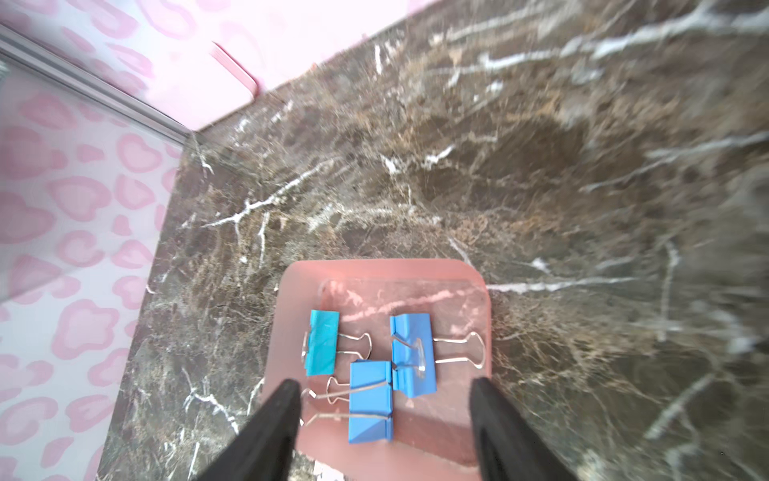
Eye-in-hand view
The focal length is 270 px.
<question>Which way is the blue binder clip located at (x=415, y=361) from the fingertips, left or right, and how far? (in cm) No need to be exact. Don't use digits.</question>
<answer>two centimetres right</answer>
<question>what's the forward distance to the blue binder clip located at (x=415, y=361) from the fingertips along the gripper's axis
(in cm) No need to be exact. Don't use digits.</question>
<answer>seven centimetres</answer>
